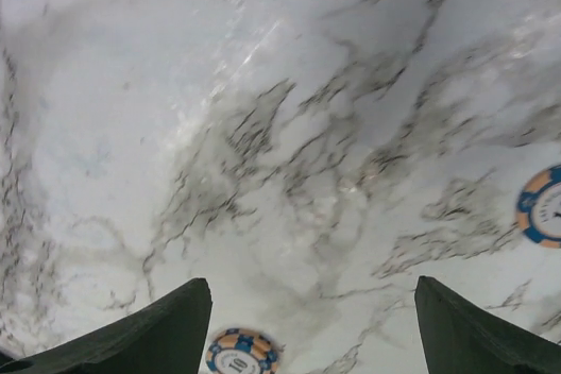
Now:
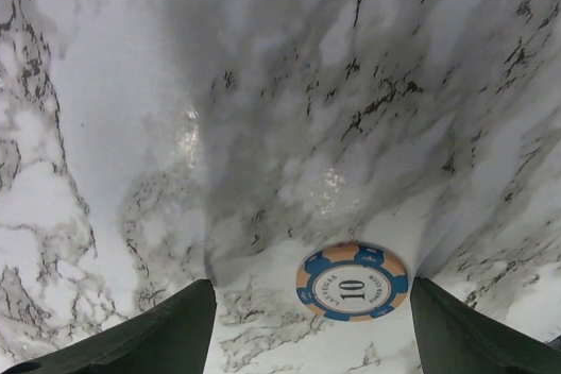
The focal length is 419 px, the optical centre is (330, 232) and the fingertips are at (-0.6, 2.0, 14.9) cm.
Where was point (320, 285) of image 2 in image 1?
[546, 197]
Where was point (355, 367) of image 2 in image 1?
[492, 306]
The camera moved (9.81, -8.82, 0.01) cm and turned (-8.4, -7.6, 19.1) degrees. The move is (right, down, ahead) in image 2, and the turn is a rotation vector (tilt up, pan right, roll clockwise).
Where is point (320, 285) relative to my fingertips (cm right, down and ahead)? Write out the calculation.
Same point in image 1: (546, 197)
Lens distortion: small
Corrected for the turn = (546, 197) rotated by (8.4, 7.6, -19.1) degrees = (593, 41)
Disparity in x = 593 - 320 = 273 px
Pixels from centre = 593 - 330 = 263 px
Depth = (focal length * move right - pixels from centre * move ahead) / disparity = (419 * 9.81 - 263 * 0.01) / 273 = (4110.39 - 2.63) / 273 = 4107.76 / 273 = 15.0 cm
Right of the camera = (x - centre x) * depth / focal length = (320 - 330) * 15.0 / 419 = -0.4 cm
Down from the camera = (y - centre y) * depth / focal length = (285 - 232) * 15.0 / 419 = 1.9 cm
Offset = (right, down, depth) - fingertips = (-0.4, 1.9, 15.0) - (-0.6, 2.0, 14.9) = (0.2, -0.1, 0.1) cm
Is that point where the fingertips would close? yes
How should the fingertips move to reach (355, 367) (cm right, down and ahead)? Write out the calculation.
Same point in image 1: (492, 306)
Lens distortion: small
Corrected for the turn = (492, 306) rotated by (8.4, 7.6, -19.1) degrees = (564, 178)
Disparity in x = 564 - 355 = 209 px
Pixels from centre = 564 - 330 = 234 px
Depth = (focal length * move right - pixels from centre * move ahead) / disparity = (419 * 9.81 - 234 * 0.01) / 209 = (4110.39 - 2.34) / 209 = 4108.05 / 209 = 19.7 cm
Right of the camera = (x - centre x) * depth / focal length = (355 - 330) * 19.7 / 419 = 1.2 cm
Down from the camera = (y - centre y) * depth / focal length = (367 - 232) * 19.7 / 419 = 6.3 cm
Offset = (right, down, depth) - fingertips = (1.2, 6.3, 19.7) - (-0.6, 2.0, 14.9) = (1.8, 4.3, 4.8) cm
Is that point where the fingertips would close? no
